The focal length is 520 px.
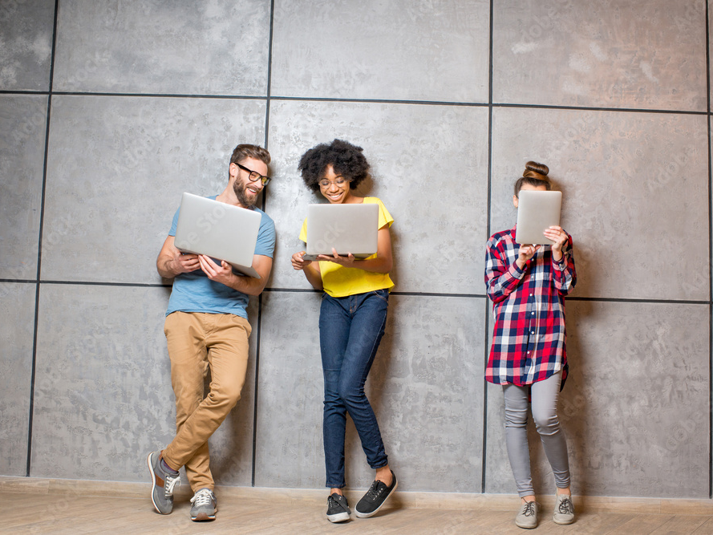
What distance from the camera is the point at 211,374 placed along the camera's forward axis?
274cm

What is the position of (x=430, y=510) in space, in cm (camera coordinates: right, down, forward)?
(37, 123, 261)

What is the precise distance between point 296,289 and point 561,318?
4.43ft

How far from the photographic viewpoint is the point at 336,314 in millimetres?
2480

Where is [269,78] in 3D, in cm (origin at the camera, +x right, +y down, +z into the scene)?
(-48, -104, 284)

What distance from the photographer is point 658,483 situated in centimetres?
267

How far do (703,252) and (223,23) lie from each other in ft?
9.56

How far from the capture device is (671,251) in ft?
9.03

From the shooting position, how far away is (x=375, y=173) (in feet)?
9.18

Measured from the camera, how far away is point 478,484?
2693 mm

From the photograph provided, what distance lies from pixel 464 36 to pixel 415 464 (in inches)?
91.8

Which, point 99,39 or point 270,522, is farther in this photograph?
point 99,39

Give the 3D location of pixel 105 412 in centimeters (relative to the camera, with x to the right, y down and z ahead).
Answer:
(-133, 77, 279)

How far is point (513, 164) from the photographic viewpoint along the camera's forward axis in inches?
110

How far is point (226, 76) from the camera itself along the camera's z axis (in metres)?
2.86

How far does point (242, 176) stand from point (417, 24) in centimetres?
130

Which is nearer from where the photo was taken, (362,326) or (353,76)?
(362,326)

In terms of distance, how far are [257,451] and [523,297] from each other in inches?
62.4

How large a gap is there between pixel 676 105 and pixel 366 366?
7.30 feet

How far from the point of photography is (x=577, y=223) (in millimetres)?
2771

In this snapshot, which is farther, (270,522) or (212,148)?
(212,148)
